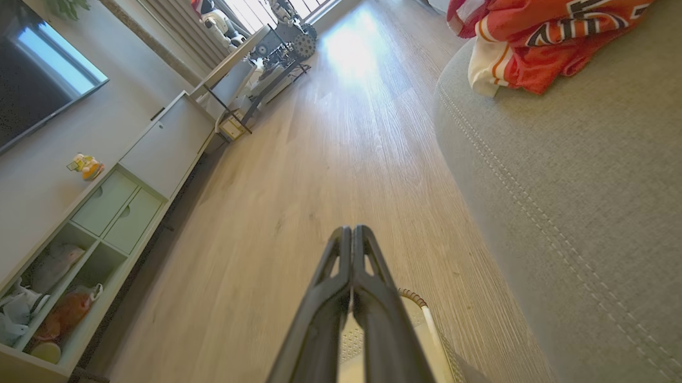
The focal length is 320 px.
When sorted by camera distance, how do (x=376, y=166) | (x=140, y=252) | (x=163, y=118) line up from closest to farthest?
(x=376, y=166)
(x=140, y=252)
(x=163, y=118)

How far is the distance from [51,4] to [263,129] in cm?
193.4

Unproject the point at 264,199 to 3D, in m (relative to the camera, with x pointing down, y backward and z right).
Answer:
(0.034, -1.421, -0.338)

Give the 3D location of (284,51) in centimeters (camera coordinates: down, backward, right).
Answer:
(-128.2, -289.9, -51.8)

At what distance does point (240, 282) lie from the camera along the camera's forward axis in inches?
42.76

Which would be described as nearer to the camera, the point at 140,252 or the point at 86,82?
the point at 140,252

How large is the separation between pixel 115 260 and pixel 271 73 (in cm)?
181.0

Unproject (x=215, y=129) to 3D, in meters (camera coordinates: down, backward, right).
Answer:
(-0.473, -2.446, -0.958)

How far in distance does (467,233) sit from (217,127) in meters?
2.25

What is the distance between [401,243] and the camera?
74.2cm

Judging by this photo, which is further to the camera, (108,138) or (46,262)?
(108,138)

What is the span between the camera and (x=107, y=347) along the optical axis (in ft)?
4.73

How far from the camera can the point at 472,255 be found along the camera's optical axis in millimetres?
602

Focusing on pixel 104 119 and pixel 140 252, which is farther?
pixel 104 119

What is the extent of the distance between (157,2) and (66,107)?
5.514 ft

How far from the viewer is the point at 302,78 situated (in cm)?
257.8

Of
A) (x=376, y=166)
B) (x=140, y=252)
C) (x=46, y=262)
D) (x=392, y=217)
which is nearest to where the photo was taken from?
(x=392, y=217)

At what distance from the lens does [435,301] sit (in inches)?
23.41

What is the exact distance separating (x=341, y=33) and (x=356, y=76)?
1327 mm

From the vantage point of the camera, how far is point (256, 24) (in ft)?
10.78

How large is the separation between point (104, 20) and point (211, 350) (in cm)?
302.6

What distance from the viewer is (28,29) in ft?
6.73

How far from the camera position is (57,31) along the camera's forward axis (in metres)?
2.22
